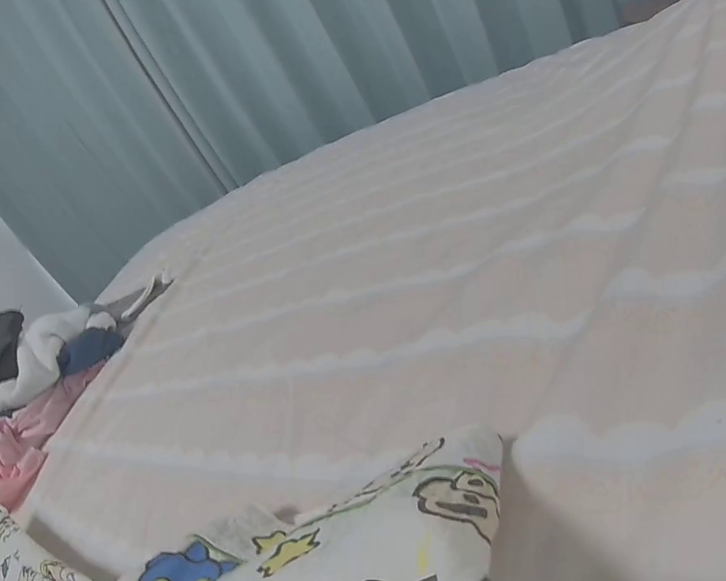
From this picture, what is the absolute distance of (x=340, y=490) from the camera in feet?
0.613

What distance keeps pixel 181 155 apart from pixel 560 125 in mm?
1530

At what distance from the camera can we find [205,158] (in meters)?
1.563

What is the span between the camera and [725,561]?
2.85 inches

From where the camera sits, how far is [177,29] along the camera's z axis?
1280mm

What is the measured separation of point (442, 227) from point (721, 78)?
245 millimetres

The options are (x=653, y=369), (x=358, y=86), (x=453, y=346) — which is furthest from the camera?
(x=358, y=86)

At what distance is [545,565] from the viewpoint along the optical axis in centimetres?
10.6

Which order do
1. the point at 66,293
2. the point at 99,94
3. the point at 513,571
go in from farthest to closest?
1. the point at 66,293
2. the point at 99,94
3. the point at 513,571

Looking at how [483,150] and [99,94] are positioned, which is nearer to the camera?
[483,150]

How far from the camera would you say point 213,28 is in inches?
49.34

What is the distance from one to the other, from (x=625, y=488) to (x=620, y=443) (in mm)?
17

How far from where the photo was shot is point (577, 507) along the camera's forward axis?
11.4cm

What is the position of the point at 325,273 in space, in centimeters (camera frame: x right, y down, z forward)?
(-3.5, -1.6, 40.0)

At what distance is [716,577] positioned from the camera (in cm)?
7.1

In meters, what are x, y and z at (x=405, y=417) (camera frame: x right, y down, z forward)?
(0.020, 0.062, 0.199)

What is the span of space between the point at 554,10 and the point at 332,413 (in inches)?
48.04

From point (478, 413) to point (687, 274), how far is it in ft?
0.374

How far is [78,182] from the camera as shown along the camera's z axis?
5.887 ft

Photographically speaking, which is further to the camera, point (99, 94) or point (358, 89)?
point (99, 94)

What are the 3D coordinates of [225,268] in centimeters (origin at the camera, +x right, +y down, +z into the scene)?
(-20.2, -3.4, 62.1)

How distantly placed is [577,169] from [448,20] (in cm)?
101.1

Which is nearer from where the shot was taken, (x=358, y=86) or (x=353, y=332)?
(x=353, y=332)
